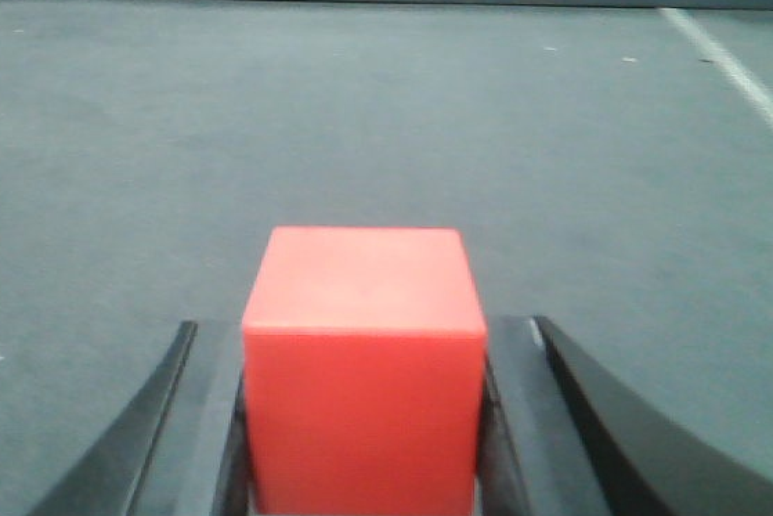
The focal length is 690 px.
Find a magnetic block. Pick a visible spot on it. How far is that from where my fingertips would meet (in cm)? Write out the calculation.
Where the fingertips would meet: at (355, 350), depth ≈ 12.0 cm
Magnetic block: at (365, 332), depth ≈ 9.9 cm
Forward = object depth - fingertip depth = 9.9 - 12.0 = -2.1 cm
Right of the fingertips ≈ 0.1 cm
Down from the fingertips ≈ -0.8 cm
Straight-line distance = √(forward² + right² + down²) = √((-2.1)² + 0.1² + (-0.8)²) = 2.2 cm
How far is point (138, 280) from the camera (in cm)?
47.1
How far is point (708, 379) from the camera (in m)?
0.39
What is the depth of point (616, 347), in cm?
41.3
